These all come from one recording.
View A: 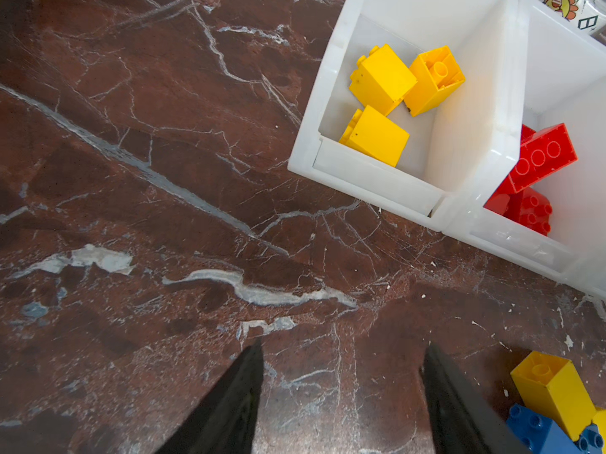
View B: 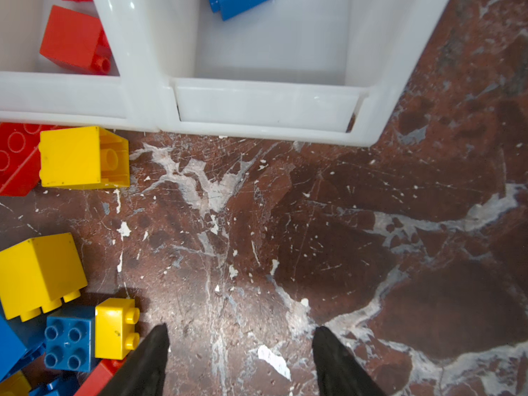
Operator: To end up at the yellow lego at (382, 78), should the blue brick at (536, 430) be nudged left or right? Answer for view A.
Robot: left
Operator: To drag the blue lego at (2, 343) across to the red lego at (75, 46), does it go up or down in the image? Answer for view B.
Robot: up
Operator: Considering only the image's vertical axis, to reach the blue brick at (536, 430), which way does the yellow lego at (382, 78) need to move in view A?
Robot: down
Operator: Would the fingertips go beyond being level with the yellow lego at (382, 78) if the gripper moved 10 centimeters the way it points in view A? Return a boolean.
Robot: False
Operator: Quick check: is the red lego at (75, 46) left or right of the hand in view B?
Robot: left
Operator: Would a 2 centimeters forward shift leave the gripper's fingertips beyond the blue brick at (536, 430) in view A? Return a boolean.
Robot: False
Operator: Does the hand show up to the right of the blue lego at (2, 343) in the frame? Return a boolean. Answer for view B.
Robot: True
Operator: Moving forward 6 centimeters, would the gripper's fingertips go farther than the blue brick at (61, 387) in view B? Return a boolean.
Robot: True
